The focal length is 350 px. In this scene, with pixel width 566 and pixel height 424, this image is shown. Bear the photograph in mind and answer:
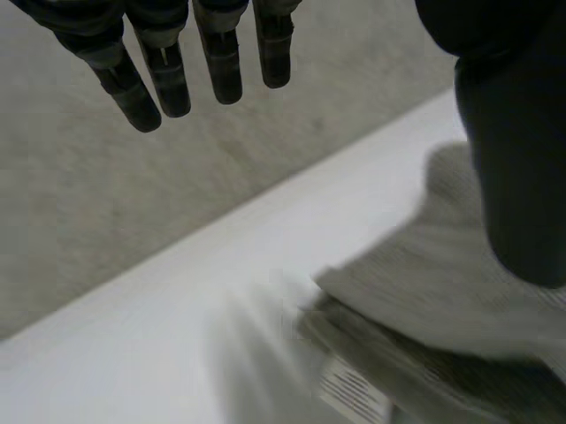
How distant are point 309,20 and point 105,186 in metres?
0.489

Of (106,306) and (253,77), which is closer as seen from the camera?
(106,306)

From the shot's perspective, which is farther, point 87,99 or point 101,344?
point 87,99

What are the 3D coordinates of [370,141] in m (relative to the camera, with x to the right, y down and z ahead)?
(0.173, -0.147, 0.695)

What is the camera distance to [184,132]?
24.44 inches

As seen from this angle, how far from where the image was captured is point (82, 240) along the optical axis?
589mm

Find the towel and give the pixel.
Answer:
[442,291]

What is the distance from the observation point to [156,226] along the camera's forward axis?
0.630 meters

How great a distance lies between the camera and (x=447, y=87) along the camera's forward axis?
2.719ft

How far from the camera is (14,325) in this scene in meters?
0.572

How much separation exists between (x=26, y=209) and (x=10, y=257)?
0.271ft

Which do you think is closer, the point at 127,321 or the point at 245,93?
the point at 127,321

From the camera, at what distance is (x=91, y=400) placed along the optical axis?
300 millimetres

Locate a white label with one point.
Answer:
(354, 393)

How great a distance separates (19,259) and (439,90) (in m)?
0.916

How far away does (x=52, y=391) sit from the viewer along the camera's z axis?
0.343 m

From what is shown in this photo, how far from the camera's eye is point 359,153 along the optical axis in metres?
0.652

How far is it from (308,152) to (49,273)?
0.518m

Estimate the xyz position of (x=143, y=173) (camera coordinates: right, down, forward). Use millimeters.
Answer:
(-246, -73, 607)
